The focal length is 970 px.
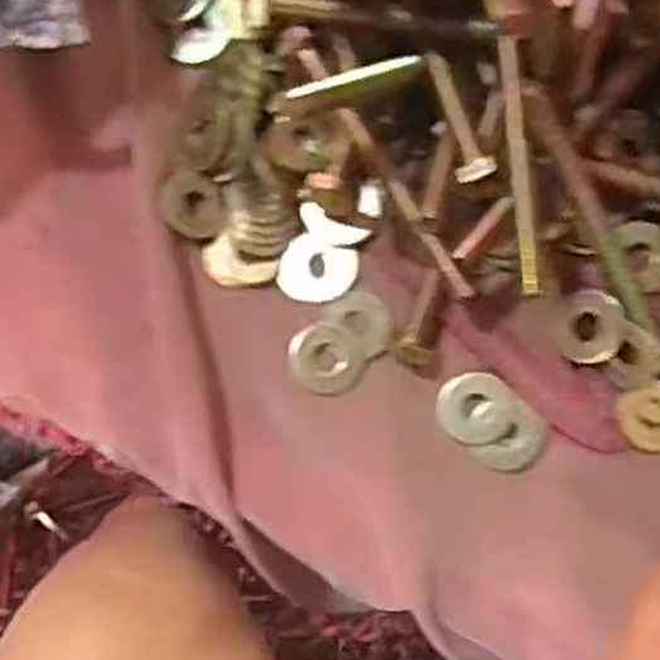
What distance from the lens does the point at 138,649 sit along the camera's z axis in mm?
306

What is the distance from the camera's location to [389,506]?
1.096ft

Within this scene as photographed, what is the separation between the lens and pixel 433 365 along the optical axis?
0.338 m

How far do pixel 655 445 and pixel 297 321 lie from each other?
0.430ft

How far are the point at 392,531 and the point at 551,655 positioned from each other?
6.8 centimetres

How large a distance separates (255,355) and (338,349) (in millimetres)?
30

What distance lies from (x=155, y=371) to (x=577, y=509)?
153 millimetres

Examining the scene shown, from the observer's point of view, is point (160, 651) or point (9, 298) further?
point (9, 298)

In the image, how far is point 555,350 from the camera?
33.8 centimetres

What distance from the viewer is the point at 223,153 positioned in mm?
346

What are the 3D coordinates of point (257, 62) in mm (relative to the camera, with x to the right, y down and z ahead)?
(-25, -91, 345)

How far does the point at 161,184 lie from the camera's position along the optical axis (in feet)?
1.128

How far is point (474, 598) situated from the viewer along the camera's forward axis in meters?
0.328

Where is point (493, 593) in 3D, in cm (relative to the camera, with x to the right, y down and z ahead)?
(5.6, 9.0, 32.7)

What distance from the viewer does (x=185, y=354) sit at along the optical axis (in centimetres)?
33.9

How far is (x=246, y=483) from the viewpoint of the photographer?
0.339 m

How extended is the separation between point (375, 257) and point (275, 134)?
0.178 ft

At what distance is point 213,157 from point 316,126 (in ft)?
0.123

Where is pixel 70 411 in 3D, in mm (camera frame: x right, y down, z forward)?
(-93, 29, 349)
